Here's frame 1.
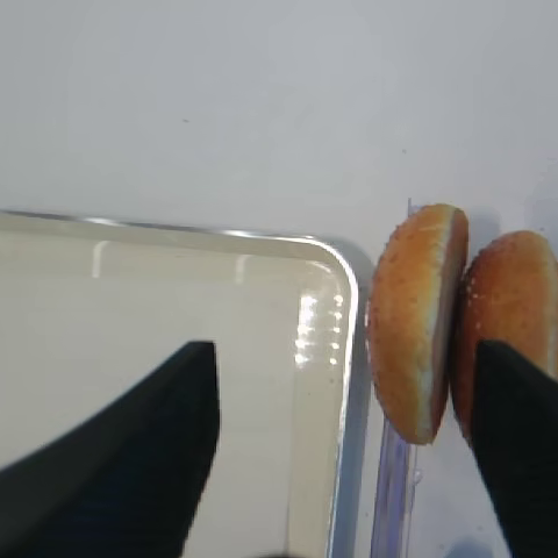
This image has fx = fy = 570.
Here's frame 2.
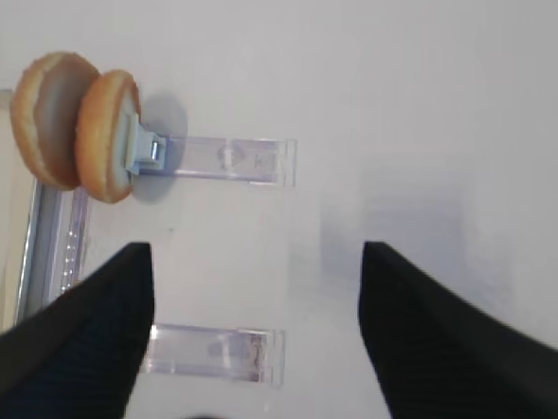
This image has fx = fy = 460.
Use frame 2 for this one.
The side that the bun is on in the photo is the left.
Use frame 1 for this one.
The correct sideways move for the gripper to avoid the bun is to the left.
